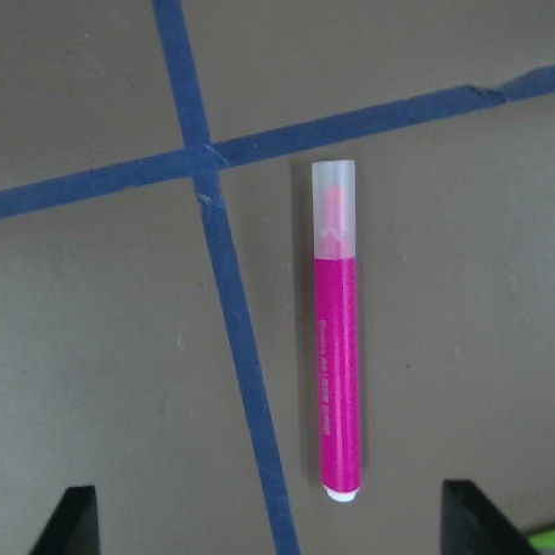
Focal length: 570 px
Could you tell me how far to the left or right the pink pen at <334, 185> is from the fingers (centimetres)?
2.7 to the right
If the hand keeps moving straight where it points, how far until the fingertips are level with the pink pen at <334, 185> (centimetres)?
5.4
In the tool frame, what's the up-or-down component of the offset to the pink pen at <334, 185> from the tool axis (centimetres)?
9.2 up
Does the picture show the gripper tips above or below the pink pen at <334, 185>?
below
